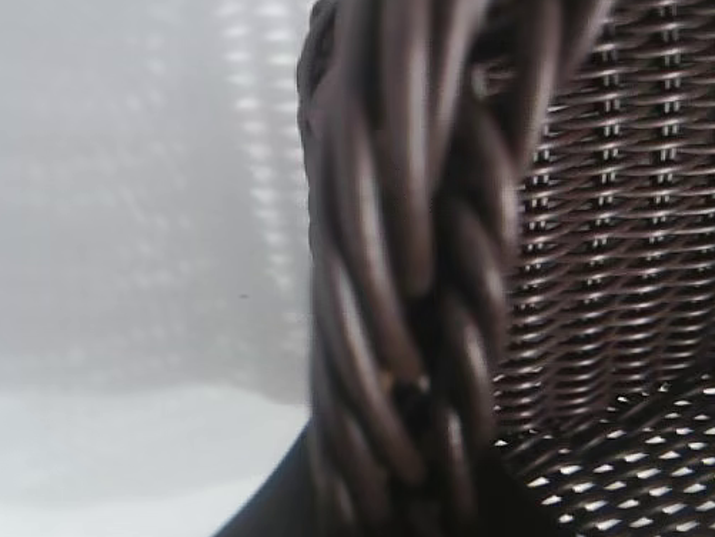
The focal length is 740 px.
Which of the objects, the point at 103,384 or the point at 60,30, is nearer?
the point at 60,30

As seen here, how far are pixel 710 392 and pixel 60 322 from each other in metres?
0.187

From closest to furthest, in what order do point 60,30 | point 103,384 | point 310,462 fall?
point 310,462
point 60,30
point 103,384

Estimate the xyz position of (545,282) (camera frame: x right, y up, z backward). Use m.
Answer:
(0.052, -0.004, -0.201)

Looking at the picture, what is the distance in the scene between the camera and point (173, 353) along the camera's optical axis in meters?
0.215

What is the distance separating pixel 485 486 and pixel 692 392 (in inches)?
6.20

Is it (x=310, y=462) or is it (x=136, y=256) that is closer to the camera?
(x=310, y=462)

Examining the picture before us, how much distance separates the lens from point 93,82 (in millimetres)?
189

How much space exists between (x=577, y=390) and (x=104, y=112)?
15.1 centimetres

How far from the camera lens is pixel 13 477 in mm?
209

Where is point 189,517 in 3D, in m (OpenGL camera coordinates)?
(-0.052, -0.077, -0.231)

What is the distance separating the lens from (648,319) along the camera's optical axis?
0.213m

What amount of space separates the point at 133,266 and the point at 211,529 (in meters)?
0.089

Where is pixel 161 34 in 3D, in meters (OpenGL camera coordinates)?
(-0.049, 0.059, -0.191)

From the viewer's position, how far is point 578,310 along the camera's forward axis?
0.675 ft

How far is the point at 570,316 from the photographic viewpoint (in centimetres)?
20.5

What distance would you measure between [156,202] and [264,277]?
0.037 metres

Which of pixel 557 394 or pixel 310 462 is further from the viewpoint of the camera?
pixel 557 394

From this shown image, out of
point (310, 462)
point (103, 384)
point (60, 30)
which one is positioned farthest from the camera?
point (103, 384)

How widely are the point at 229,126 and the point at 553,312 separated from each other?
103 mm

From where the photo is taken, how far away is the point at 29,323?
200 millimetres

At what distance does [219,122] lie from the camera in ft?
0.662

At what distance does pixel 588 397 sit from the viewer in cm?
21.6
